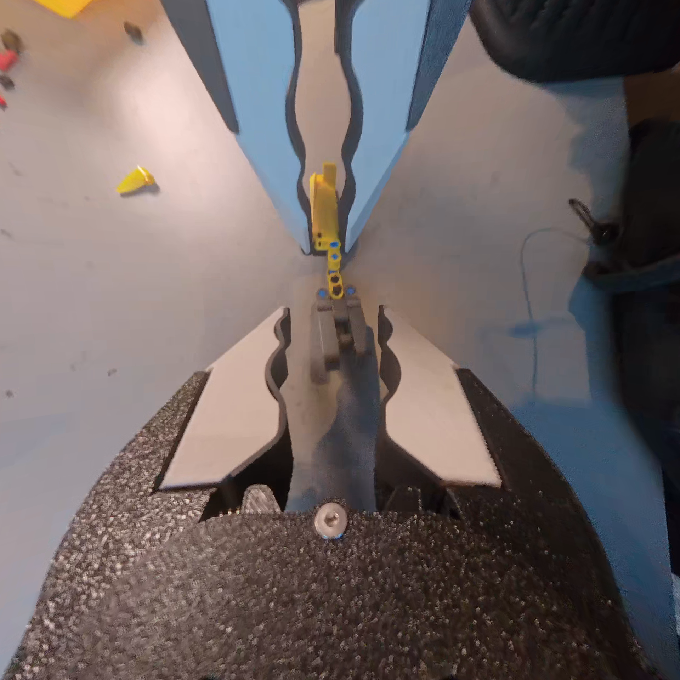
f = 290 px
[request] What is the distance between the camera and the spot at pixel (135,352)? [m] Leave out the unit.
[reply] 0.161
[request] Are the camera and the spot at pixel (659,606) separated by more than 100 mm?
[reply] Yes
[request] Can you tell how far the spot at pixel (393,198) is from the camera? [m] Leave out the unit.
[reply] 0.195
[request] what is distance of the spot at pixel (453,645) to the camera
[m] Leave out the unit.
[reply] 0.039
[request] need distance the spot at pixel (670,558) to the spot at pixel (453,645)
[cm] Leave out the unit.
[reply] 21.3
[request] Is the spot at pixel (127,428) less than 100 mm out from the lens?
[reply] No
